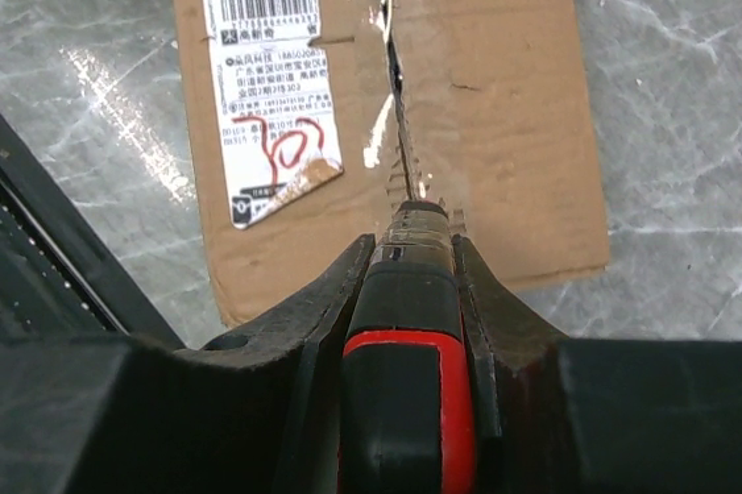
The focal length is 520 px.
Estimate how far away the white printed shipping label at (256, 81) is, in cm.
22.6
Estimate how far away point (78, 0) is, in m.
0.40
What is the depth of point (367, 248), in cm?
13.5
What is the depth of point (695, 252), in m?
0.46
